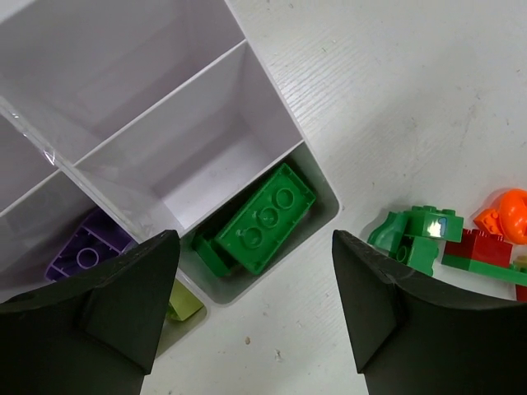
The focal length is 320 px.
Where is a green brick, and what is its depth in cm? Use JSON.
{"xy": [387, 238], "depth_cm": 24.9}
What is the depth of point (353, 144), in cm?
26.2
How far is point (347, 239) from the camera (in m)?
0.127
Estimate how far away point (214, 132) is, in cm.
24.2
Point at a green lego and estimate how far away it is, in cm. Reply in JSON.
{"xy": [264, 222], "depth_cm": 18.2}
